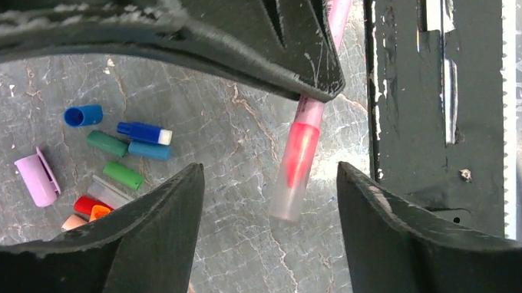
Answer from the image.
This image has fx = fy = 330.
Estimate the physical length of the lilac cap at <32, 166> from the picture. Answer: approximately 3.9 centimeters
